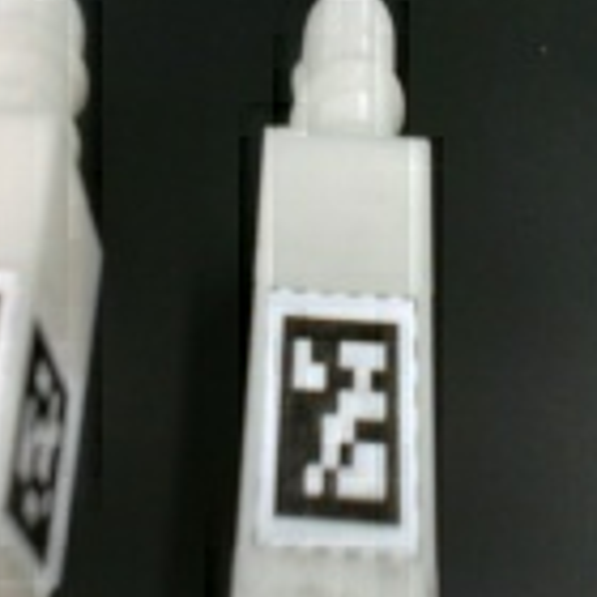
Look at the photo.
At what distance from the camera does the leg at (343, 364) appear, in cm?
About 10.9 centimeters
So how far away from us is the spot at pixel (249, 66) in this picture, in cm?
About 16.7 centimeters
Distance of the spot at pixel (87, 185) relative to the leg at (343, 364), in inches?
About 3.0 inches
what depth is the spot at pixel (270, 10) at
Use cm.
About 17.2 centimeters
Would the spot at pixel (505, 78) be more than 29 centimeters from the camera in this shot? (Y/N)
N
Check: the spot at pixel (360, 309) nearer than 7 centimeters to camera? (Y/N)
N
